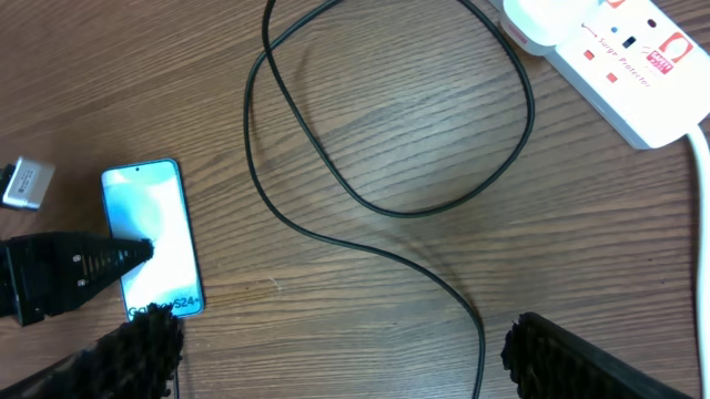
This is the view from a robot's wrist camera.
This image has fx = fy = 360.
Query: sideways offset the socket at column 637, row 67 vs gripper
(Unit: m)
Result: 0.195 meters to the right, approximately.
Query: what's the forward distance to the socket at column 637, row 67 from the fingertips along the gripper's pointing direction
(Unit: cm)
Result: Around 18.9 centimeters forward.
